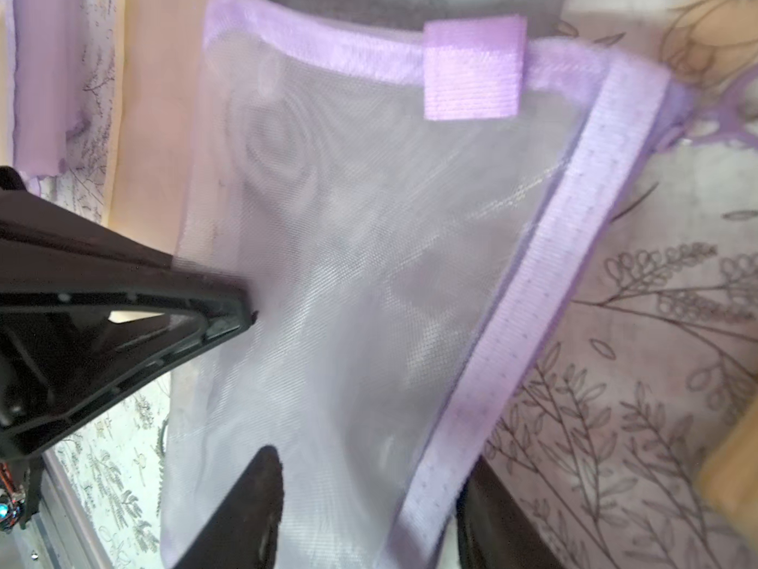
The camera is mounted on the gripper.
In the end effector frame, what up/down move lines me up with the pouch seen at (356, 257)?
Answer: Up by 3.7 centimetres.
How far left or right of the fingertips is the pouch seen at (356, 257)?
Answer: Left by 0.3 centimetres.
How far back from the lens is the pouch seen at (356, 257)?
Answer: 11.6 centimetres.
